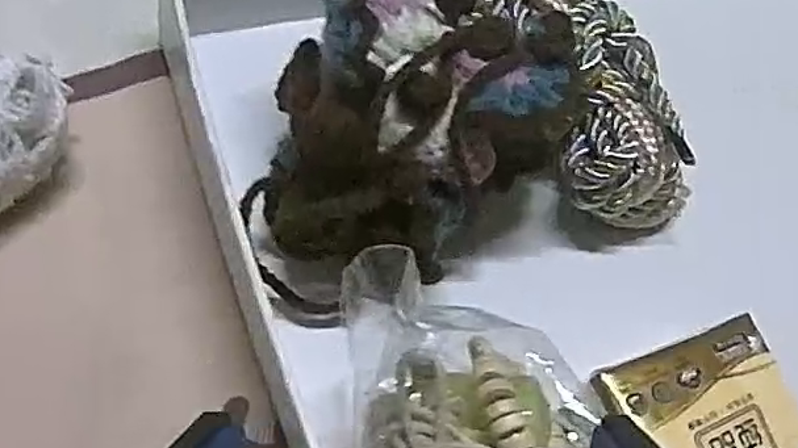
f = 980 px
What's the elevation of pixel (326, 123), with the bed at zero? 4.8 cm
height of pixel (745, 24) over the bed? 0.0 cm
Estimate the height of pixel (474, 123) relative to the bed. 5.0 cm
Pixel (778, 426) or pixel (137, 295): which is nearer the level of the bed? Pixel (137, 295)
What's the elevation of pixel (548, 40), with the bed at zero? 5.7 cm
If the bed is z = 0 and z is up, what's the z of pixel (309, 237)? 2.4 cm
